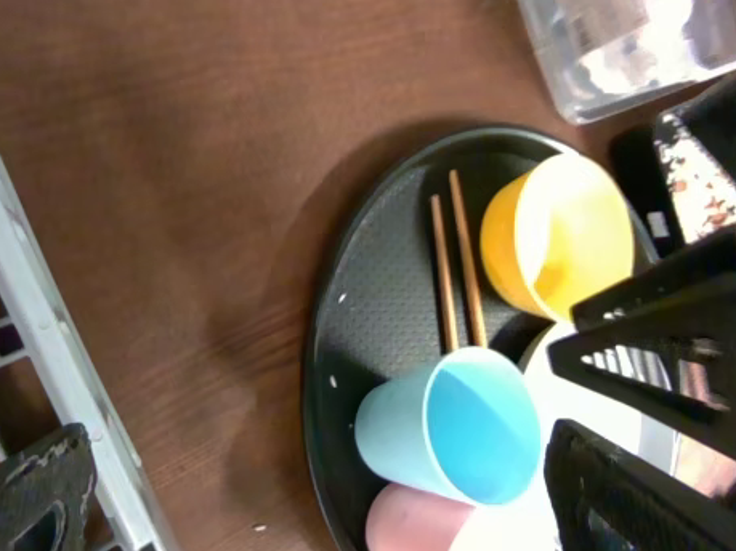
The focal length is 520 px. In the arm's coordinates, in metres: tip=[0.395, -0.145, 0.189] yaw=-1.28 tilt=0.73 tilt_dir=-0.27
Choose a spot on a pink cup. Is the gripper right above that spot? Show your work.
Pink cup: at (416, 521)
Spot straight below the gripper: (157, 377)
Offset right in the image ≈ 0.128 m
Offset up in the image ≈ -0.073 m
Image right, in the arm's axes = (cos(yaw), sin(yaw)) = (cos(-1.28), sin(-1.28)) = (0.287, -0.958)
Image up, in the arm's axes = (-sin(yaw), cos(yaw)) = (0.958, 0.287)
Move = offset right * image right + offset up * image up = 0.128 * (0.287, -0.958) + (-0.073) * (0.958, 0.287) = (-0.033, -0.144) m
Target = tip + move = (0.395, -0.145) + (-0.033, -0.144) = (0.362, -0.289) m
Distance to move = sqrt((-0.033)^2 + (-0.144)^2) = 0.148 m
Lined up (within 0.02 m)? 0.148 >= 0.02, so no
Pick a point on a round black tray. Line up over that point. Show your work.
Round black tray: at (374, 335)
Spot straight below the gripper: (157, 377)
Offset right in the image ≈ 0.132 m
Offset up in the image ≈ 0.024 m
Image right, in the arm's axes = (cos(yaw), sin(yaw)) = (cos(-1.28), sin(-1.28)) = (0.287, -0.958)
Image up, in the arm's axes = (-sin(yaw), cos(yaw)) = (0.958, 0.287)
Move = offset right * image right + offset up * image up = 0.132 * (0.287, -0.958) + 0.024 * (0.958, 0.287) = (0.061, -0.120) m
Target = tip + move = (0.395, -0.145) + (0.061, -0.120) = (0.456, -0.265) m
Distance to move = sqrt(0.061^2 + (-0.120)^2) = 0.135 m
Lined up before the move (within 0.02 m)? 0.135 >= 0.02, so no
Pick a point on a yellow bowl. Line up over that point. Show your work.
Yellow bowl: at (555, 236)
Spot straight below the gripper: (157, 377)
Offset right in the image ≈ 0.294 m
Offset up in the image ≈ 0.104 m
Image right, in the arm's axes = (cos(yaw), sin(yaw)) = (cos(-1.28), sin(-1.28)) = (0.287, -0.958)
Image up, in the arm's axes = (-sin(yaw), cos(yaw)) = (0.958, 0.287)
Move = offset right * image right + offset up * image up = 0.294 * (0.287, -0.958) + 0.104 * (0.958, 0.287) = (0.184, -0.252) m
Target = tip + move = (0.395, -0.145) + (0.184, -0.252) = (0.579, -0.397) m
Distance to move = sqrt(0.184^2 + (-0.252)^2) = 0.312 m
Lined up before the move (within 0.02 m)? 0.312 >= 0.02, so no
